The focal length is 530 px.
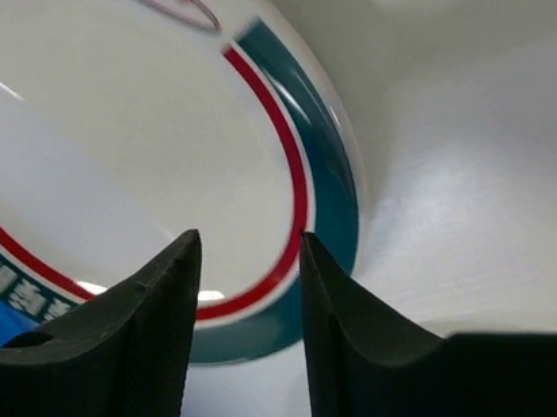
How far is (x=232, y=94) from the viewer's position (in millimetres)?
171

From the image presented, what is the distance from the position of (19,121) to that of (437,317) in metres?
0.179

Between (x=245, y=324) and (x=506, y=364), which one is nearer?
(x=506, y=364)

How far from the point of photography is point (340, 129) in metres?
0.173

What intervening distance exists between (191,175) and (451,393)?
0.166 metres

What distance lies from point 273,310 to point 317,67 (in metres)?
0.102

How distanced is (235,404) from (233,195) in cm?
15.2

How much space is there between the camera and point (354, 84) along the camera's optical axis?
6.64 inches

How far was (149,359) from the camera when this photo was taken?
95 millimetres

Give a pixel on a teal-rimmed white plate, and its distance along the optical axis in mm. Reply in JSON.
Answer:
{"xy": [95, 125], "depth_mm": 196}

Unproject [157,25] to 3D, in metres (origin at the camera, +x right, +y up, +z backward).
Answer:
(-0.038, 0.058, -0.163)

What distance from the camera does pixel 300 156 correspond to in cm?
17.6

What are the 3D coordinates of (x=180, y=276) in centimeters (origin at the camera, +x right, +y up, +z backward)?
(-2.2, -1.6, -12.3)

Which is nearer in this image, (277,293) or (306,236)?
(306,236)

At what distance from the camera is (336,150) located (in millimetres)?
173

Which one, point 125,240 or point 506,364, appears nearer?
point 506,364

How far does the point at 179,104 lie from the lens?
0.590 ft

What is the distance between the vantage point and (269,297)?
21.8 cm
